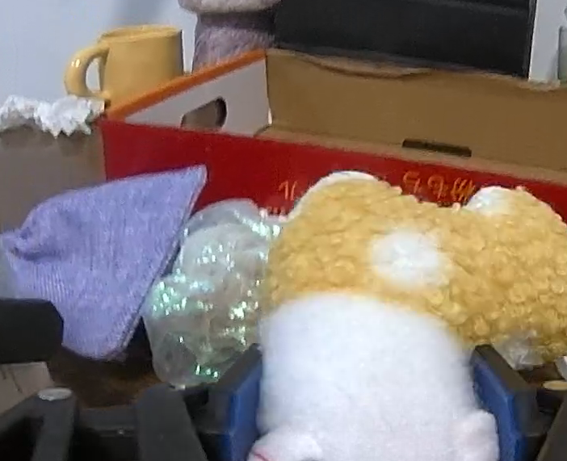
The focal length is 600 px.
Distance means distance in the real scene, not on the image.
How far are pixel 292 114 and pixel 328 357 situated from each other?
1.411ft

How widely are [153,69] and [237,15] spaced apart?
11.1cm

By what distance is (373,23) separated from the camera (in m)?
0.56

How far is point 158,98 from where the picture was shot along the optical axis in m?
0.38

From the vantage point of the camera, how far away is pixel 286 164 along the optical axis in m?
0.29

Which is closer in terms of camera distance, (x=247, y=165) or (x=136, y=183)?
(x=136, y=183)

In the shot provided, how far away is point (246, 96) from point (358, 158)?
241mm

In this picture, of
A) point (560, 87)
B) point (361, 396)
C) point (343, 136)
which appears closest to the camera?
point (361, 396)

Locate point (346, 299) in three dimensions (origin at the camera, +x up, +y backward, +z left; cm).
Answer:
(-1.5, -13.0, -1.3)

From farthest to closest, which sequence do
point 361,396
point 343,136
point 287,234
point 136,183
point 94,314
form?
1. point 343,136
2. point 136,183
3. point 94,314
4. point 287,234
5. point 361,396

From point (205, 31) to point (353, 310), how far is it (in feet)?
1.94

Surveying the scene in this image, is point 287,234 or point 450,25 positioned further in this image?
point 450,25

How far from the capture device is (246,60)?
48.5 cm

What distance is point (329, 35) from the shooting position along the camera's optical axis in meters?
0.58

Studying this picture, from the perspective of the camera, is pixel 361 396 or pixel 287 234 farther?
pixel 287 234

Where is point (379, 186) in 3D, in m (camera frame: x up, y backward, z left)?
(0.011, -0.154, -0.025)

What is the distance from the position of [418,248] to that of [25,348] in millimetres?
104

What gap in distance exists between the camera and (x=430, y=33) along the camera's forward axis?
0.53 meters

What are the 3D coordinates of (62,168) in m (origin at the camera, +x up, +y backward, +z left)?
(0.049, -0.463, 0.180)

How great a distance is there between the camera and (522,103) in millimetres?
443

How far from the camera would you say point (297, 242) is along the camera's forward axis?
0.480 feet

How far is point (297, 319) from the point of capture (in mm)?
130

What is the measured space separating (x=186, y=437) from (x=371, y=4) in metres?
0.54
